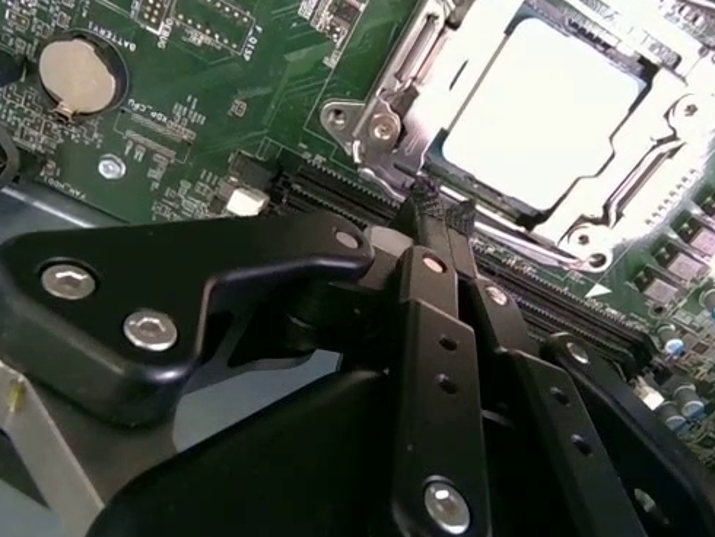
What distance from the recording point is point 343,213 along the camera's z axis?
0.177 meters

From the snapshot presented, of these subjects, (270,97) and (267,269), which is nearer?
(267,269)

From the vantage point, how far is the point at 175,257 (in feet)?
0.286

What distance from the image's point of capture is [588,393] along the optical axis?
104mm

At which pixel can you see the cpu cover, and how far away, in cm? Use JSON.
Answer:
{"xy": [412, 50], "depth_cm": 14.7}

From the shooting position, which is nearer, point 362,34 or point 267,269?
point 267,269

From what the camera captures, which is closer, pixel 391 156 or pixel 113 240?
pixel 113 240

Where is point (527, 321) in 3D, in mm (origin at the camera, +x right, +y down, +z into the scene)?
(58, 18, 194)

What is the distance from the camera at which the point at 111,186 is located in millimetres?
179

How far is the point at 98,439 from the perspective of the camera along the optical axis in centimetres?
7.0

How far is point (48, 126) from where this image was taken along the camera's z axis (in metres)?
0.170

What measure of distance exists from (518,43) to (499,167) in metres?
0.033

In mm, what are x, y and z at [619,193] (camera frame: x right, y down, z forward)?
(77, -22, 166)

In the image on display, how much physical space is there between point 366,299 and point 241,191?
0.065 metres

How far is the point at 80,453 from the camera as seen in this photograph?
0.221 feet

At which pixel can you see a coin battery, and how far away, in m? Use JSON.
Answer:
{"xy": [73, 75], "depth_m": 0.156}

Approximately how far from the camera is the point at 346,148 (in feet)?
0.545

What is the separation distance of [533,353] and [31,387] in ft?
0.266
